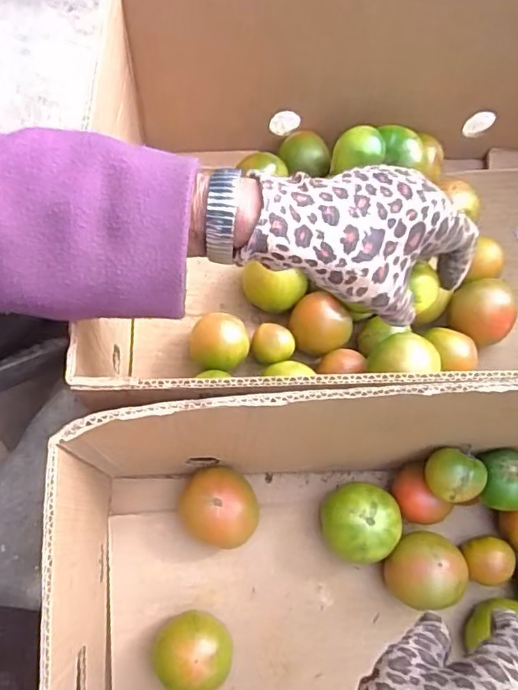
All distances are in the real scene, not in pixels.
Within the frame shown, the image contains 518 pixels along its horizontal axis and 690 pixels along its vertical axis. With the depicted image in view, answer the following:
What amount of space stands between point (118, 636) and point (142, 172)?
36.9 centimetres

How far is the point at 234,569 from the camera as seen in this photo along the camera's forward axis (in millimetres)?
459

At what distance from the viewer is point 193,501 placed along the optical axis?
42.9cm

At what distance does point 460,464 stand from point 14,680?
0.378 metres

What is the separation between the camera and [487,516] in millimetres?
486

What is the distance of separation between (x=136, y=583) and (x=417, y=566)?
0.774 feet

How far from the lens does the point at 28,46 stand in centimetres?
70.5

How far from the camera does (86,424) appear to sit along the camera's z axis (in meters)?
0.293

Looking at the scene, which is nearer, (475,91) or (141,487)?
(141,487)

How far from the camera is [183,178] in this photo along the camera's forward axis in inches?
10.77

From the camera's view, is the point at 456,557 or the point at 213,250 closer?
the point at 213,250

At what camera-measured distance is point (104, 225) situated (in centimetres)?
27.2

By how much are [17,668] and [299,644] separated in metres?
0.229

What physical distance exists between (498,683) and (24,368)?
0.401 meters

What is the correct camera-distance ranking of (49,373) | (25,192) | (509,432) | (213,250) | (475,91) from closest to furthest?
(25,192)
(213,250)
(509,432)
(49,373)
(475,91)

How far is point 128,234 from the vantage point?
27.2 centimetres

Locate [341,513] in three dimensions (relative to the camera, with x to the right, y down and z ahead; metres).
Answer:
(0.067, 0.139, 0.439)

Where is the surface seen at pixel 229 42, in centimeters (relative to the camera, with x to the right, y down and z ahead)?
(-2.8, -26.1, 50.2)

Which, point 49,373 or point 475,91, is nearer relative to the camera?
point 49,373

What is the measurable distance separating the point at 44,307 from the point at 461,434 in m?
0.309

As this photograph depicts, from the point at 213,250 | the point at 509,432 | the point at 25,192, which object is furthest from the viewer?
the point at 509,432

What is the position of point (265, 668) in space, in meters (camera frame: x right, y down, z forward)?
(0.005, 0.275, 0.438)

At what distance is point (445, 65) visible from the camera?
0.524m
